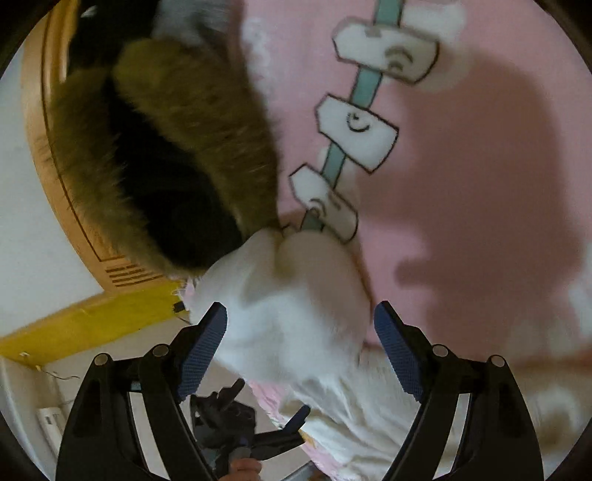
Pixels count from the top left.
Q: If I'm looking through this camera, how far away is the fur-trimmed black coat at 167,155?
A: Approx. 20.9cm
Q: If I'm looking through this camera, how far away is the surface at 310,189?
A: Approx. 17.6cm
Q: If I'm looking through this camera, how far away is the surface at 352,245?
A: Approx. 16.0cm
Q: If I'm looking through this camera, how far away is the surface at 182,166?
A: Approx. 22.0cm
